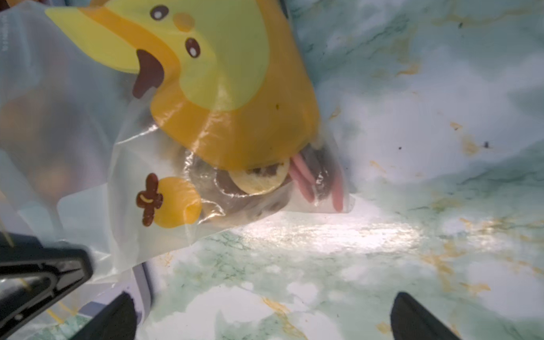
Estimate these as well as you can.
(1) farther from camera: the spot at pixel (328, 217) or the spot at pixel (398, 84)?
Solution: the spot at pixel (328, 217)
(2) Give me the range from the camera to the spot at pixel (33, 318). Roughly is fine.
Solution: approximately 12 centimetres
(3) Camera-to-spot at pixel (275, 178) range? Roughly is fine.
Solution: approximately 13 centimetres
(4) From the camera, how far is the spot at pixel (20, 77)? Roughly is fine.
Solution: approximately 11 centimetres
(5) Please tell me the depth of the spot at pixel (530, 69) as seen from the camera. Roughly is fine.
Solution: approximately 11 centimetres
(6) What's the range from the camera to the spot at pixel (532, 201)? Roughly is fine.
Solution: approximately 12 centimetres
